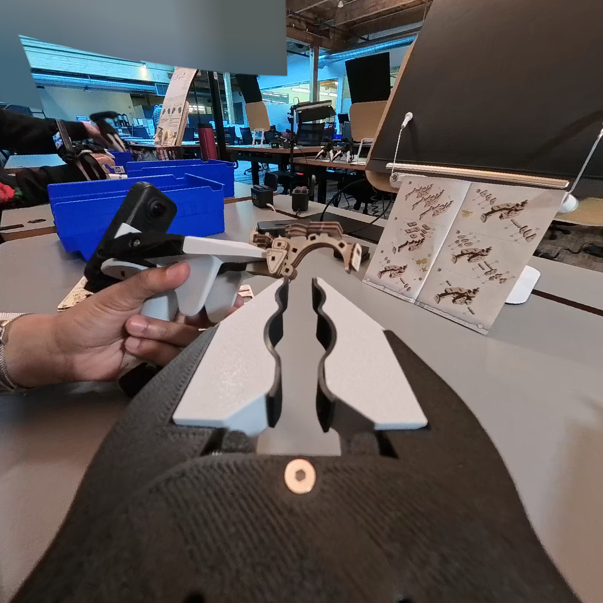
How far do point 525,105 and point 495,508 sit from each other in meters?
0.42

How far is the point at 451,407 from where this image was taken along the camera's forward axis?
0.220 ft

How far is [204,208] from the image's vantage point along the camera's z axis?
1.728 ft

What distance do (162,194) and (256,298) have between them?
8.90 inches

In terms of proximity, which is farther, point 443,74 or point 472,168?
point 443,74

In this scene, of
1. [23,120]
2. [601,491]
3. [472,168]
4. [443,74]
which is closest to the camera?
[601,491]

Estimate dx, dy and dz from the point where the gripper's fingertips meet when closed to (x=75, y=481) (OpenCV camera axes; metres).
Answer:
(-0.152, 0.135, 0.017)

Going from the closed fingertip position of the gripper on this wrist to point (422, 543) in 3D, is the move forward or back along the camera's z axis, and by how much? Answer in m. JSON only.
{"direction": "back", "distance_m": 0.111}

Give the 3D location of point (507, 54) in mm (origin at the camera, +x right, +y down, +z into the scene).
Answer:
(247, -297, 304)

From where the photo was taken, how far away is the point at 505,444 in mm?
192

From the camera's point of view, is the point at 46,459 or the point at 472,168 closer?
the point at 46,459

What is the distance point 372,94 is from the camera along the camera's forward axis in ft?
5.28

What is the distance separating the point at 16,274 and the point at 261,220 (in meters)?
0.47

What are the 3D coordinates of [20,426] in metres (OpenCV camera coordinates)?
(-0.223, 0.099, 0.201)

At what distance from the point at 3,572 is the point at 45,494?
35 mm

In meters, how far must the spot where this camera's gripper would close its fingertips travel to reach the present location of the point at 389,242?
0.27

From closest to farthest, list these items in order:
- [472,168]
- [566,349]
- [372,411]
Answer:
1. [372,411]
2. [566,349]
3. [472,168]

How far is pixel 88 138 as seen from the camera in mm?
860

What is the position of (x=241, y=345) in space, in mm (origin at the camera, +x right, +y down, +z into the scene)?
(-20, 15, 86)

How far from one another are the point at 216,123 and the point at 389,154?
147.3 centimetres

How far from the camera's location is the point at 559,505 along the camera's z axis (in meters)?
0.16

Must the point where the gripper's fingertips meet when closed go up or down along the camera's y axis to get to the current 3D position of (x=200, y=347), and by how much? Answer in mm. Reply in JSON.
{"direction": "down", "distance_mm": 30}

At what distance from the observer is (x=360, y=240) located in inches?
21.96

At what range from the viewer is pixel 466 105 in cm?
32.8

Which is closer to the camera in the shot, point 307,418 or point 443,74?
point 307,418

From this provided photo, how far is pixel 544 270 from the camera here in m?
0.44
